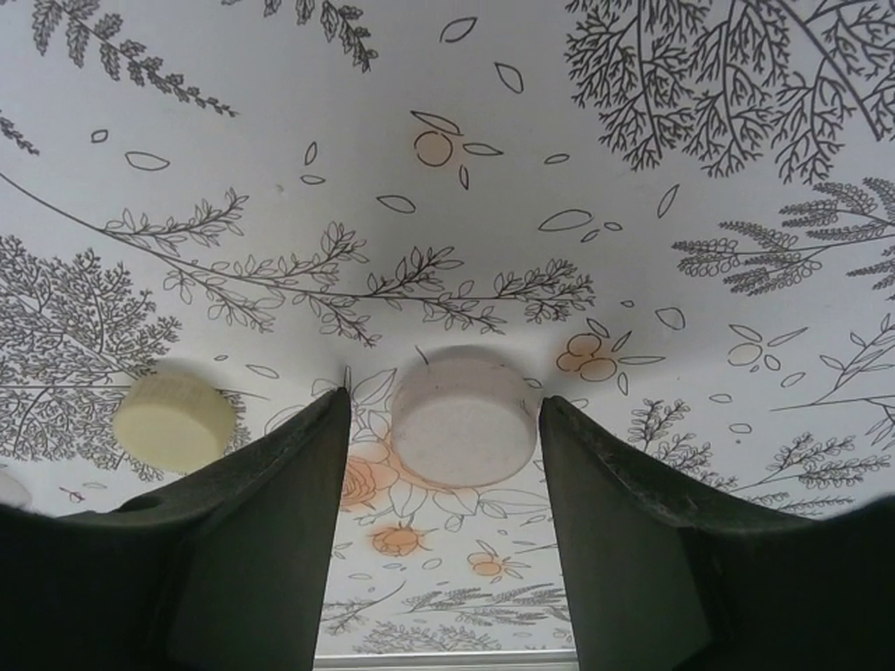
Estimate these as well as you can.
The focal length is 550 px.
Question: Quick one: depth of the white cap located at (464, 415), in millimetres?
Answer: 139 millimetres

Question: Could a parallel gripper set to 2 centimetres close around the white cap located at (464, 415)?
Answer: no

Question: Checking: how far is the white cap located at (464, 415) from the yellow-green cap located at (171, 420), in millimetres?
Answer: 78 millimetres

